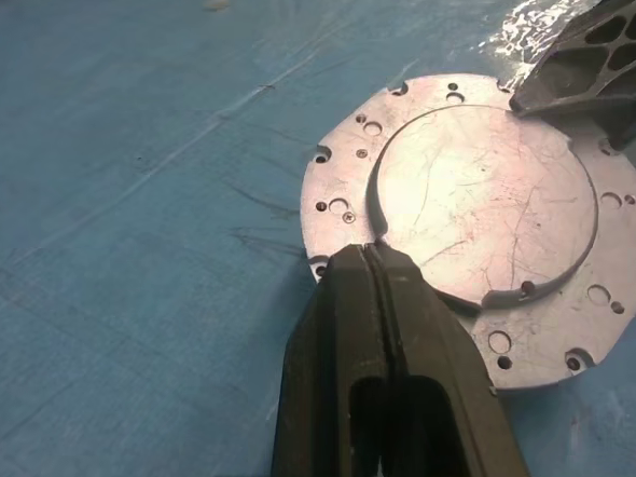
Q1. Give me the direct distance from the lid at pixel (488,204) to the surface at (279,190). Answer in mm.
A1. 84 millimeters

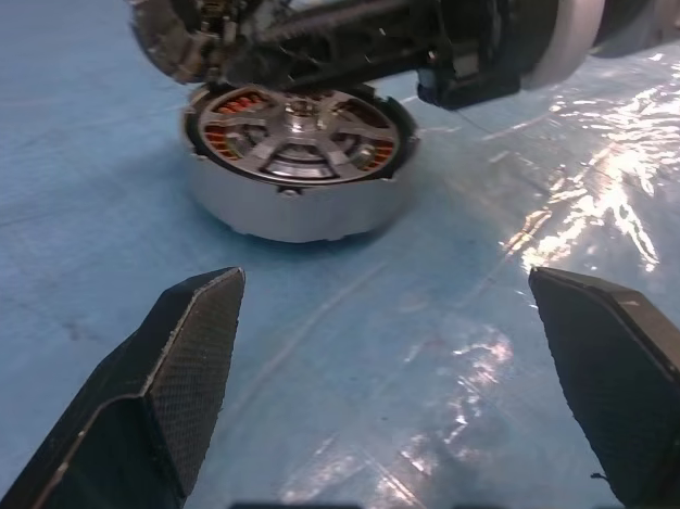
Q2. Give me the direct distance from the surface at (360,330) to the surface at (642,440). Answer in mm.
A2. 82 millimeters

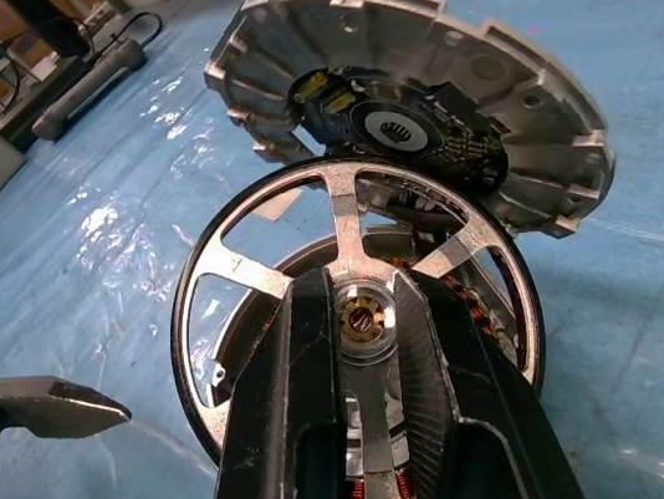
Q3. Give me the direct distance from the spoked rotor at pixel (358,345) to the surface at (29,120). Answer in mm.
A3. 817 millimeters

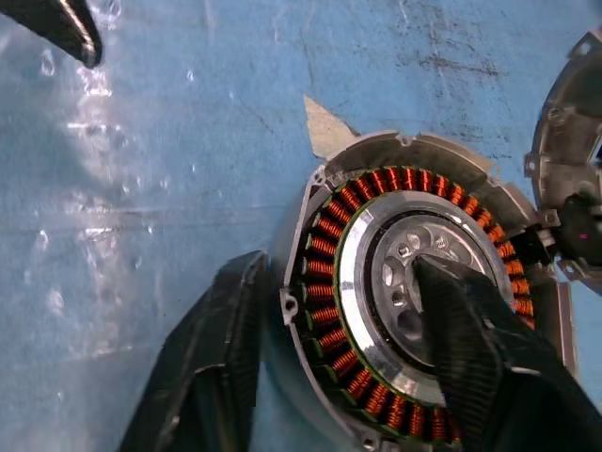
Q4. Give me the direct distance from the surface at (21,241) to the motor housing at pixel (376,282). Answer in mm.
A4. 89 millimeters

